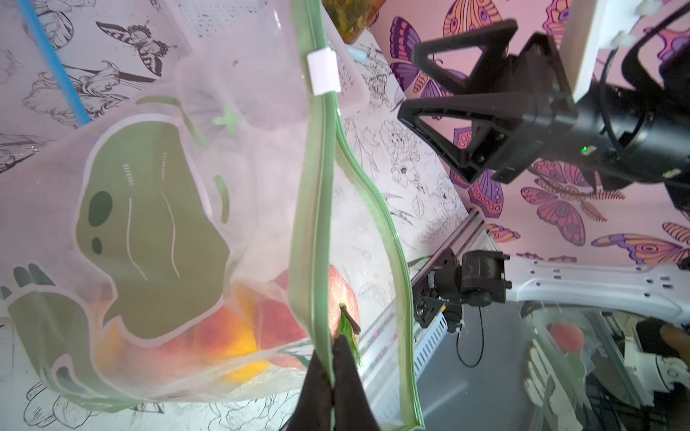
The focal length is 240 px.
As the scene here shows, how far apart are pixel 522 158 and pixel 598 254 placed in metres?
0.616

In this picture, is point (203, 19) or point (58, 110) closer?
point (58, 110)

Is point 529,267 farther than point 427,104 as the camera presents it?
Yes

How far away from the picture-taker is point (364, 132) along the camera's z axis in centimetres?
56.8

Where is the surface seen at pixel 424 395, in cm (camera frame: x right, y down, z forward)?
(16.7, 31.9, 44.4)

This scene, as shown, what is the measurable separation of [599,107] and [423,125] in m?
0.119

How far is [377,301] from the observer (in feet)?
1.480

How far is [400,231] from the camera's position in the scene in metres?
0.534

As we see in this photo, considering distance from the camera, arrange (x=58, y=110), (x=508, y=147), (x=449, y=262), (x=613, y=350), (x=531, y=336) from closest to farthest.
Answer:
(x=508, y=147) → (x=58, y=110) → (x=449, y=262) → (x=531, y=336) → (x=613, y=350)

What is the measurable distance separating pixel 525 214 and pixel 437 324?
37.3 centimetres

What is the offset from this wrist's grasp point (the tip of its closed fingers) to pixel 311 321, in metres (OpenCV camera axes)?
(-0.009, -0.009, 0.001)

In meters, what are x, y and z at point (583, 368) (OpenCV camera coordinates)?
(0.709, 0.417, 0.685)

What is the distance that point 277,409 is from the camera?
1.062ft

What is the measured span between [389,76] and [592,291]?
0.615 meters

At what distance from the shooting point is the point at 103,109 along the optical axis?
318mm

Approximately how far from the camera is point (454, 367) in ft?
1.633

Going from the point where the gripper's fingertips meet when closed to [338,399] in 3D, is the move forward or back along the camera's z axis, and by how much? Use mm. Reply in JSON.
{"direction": "back", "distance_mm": 30}

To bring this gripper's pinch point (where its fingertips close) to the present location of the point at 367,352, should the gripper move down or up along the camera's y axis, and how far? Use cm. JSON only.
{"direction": "down", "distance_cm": 17.5}

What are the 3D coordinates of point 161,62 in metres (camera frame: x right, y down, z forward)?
(-0.266, -0.216, 0.374)

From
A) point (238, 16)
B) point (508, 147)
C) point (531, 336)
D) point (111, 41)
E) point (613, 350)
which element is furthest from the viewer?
point (613, 350)

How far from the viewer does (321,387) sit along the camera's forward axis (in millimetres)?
68

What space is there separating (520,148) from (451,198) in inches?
21.38

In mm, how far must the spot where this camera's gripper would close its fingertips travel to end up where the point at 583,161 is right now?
230

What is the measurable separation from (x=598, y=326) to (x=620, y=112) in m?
0.889

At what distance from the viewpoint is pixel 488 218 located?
0.692 meters

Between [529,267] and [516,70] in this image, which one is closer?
[516,70]

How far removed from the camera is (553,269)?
378mm
